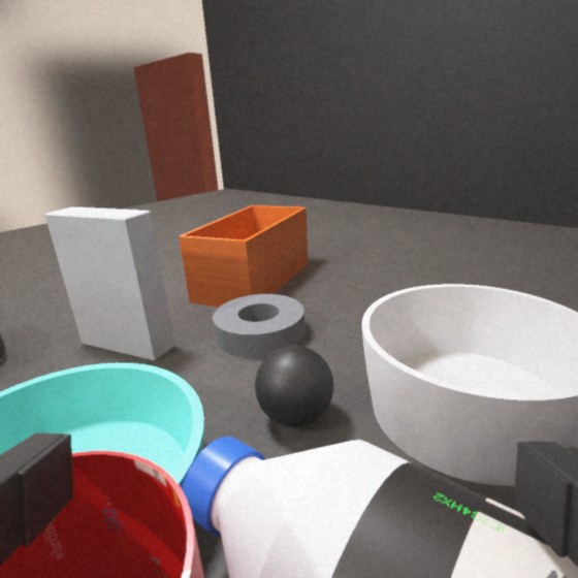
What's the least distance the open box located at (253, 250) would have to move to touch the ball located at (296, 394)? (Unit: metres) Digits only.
0.12
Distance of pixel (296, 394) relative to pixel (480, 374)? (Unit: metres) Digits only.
0.12
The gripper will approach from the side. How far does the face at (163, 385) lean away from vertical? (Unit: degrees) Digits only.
8
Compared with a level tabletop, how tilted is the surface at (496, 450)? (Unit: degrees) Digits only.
82
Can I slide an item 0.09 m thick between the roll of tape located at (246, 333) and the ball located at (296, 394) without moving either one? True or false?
false
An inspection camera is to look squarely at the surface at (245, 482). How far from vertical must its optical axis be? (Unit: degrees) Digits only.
38
